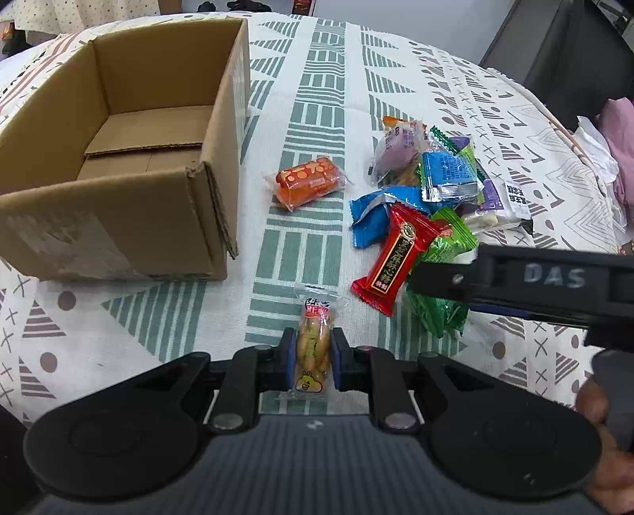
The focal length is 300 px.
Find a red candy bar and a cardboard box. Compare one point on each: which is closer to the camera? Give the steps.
Red candy bar: at (412, 233), depth: about 18.1 cm
Cardboard box: at (161, 179), depth: about 8.7 cm
Depths: 8.7 < 18.1
Answer: cardboard box
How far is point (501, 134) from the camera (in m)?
0.336
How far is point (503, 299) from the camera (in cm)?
8.6
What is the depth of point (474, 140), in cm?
31.4
